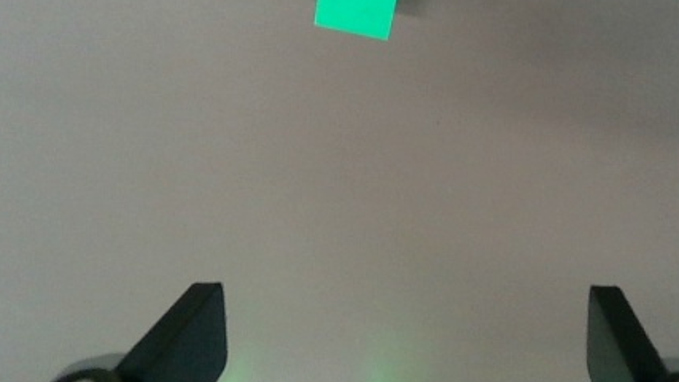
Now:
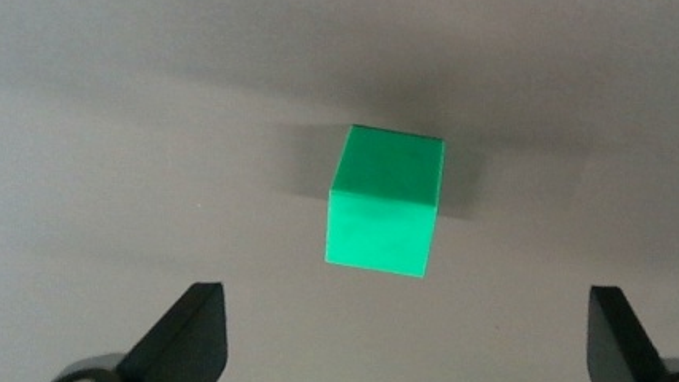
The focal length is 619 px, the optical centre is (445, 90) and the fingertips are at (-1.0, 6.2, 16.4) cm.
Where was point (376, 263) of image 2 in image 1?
[353, 23]
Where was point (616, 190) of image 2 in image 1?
out of view
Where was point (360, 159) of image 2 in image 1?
out of view
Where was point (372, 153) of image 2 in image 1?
out of view
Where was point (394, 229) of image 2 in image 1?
out of view
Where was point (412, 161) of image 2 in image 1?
out of view
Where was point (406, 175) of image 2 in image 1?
out of view
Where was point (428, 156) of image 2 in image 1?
out of view
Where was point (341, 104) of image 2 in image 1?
out of view
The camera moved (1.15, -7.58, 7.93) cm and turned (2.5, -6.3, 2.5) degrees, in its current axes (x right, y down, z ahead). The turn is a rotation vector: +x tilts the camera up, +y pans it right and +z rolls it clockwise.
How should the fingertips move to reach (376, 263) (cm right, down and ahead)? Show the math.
In image 1: (353, 23)
Lens distortion: small
With the camera's turn undone = (353, 23) rotated by (-2.5, 6.3, -2.5) degrees = (420, 53)
Shift in y = 53 − 263 = -210 px
Pixels from centre = 53 − 90 = -37 px
Depth = (focal length × move down − pixels from centre × move ahead) / shift = (619 × (-7.58) − (-37) × 7.93) / (-210) = (-4692.02 − (-293.41)) / (-210) = -4398.61 / (-210) = 20.9 cm
Right of the camera = (x − centre x) × depth / focal length = (376 − 445) × 20.9 / 619 = -2.3 cm
Down from the camera = (y − centre y) × depth / focal length = (263 − 90) × 20.9 / 619 = 5.8 cm
Offset = (right, down, depth) − fingertips = (-2.3, 5.8, 20.9) − (-1.0, 6.2, 16.4) = (-1.3, -0.4, 4.5) cm
Would closing now pinch that exact spot? no
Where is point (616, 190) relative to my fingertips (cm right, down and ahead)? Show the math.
In image 1: out of view, so can't triangulate
Depth by eye ≈ 22.8 cm
Right of the camera = (x − centre x) × depth / focal length = (616 − 445) × 22.8 / 619 = 6.3 cm
Down from the camera = (y − centre y) × depth / focal length = (190 − 90) × 22.8 / 619 = 3.7 cm
Offset = (right, down, depth) − fingertips = (6.3, 3.7, 22.8) − (-1.0, 6.2, 16.4) = (7.3, -2.5, 6.4) cm
Would closing now pinch that exact spot? no
